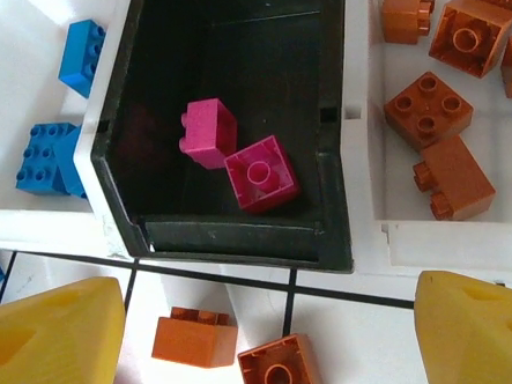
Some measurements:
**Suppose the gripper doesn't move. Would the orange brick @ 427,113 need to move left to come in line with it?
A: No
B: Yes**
B

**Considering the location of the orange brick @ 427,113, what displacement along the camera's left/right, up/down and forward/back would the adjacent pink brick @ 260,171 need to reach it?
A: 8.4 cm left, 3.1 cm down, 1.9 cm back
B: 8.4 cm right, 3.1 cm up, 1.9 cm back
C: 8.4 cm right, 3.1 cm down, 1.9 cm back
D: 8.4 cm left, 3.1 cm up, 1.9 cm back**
B

